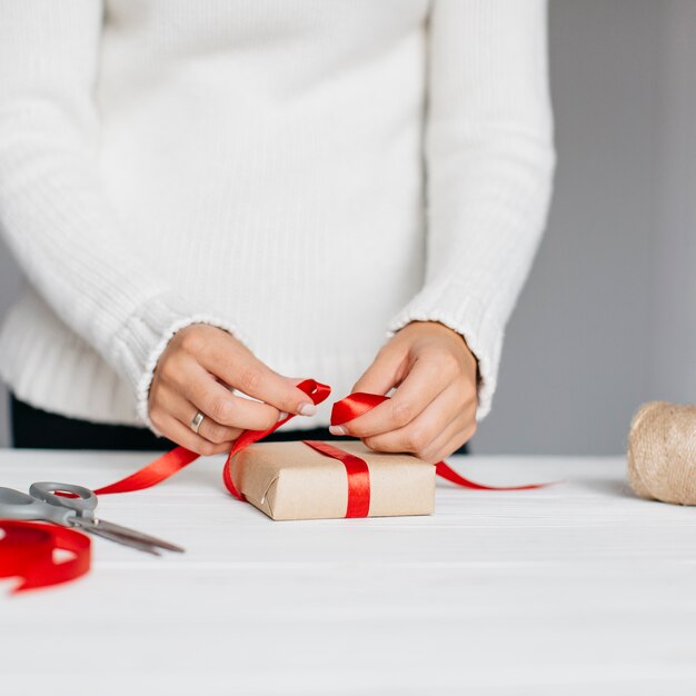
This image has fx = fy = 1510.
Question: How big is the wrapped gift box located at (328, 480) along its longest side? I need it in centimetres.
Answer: 16.0

